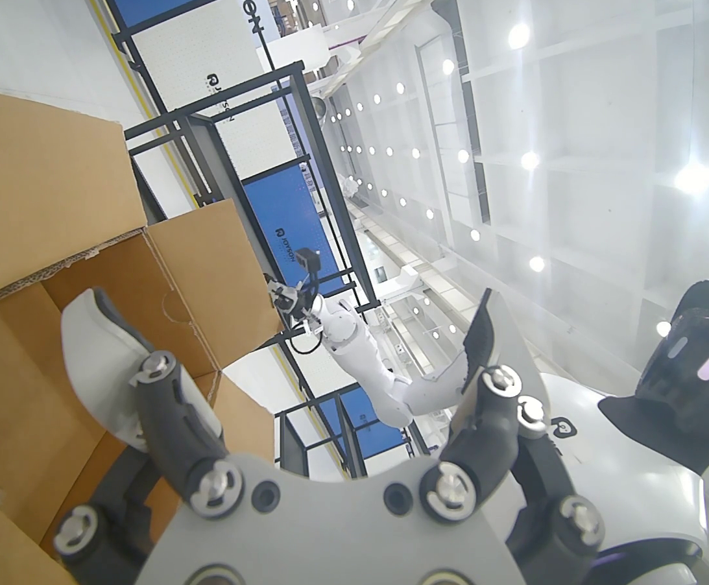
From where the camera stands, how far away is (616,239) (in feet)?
13.70

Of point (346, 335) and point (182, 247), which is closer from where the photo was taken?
point (182, 247)

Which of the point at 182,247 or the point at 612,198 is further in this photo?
the point at 612,198

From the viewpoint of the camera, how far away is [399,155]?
7.14 m

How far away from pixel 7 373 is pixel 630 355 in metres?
6.26

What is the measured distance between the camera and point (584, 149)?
399.4 centimetres

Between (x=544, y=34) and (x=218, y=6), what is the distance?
12.810 ft

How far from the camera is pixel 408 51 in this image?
18.327 feet

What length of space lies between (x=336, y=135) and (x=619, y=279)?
6769mm

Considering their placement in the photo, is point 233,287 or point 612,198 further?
point 612,198

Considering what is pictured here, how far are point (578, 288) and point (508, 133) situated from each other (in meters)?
2.64

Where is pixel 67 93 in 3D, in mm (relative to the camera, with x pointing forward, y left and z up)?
(1392, 1514, 1052)

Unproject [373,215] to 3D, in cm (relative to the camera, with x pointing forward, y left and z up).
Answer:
(836.5, -52.3, 207.4)

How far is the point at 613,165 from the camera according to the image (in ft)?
12.47

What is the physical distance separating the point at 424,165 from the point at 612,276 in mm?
3992

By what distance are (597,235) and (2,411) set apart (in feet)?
18.43

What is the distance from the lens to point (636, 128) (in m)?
3.42

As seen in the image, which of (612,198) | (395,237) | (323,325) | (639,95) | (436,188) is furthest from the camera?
(395,237)

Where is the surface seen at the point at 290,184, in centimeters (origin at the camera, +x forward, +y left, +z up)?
(276.3, 58.6, 98.7)

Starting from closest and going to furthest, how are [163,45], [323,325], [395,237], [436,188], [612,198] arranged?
[323,325], [163,45], [612,198], [436,188], [395,237]

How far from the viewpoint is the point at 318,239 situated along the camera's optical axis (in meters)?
3.00

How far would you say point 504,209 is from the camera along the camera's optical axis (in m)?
5.47

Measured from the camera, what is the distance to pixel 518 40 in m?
3.98
